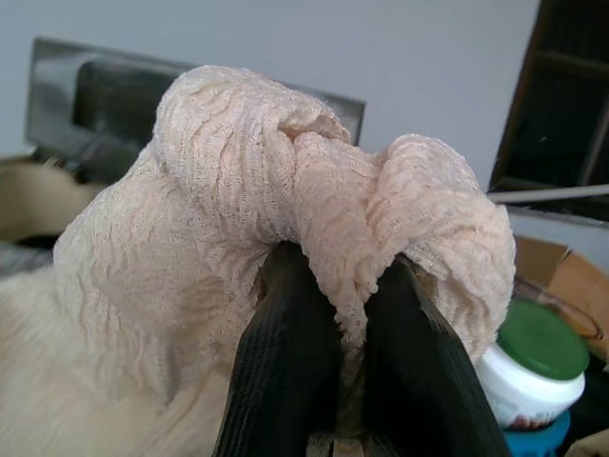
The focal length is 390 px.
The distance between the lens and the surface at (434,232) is 7.4 cm.
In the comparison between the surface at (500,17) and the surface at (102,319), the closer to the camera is the surface at (102,319).
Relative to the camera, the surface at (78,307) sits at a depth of 11.4 cm.
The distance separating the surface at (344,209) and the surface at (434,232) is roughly 2.0 cm.
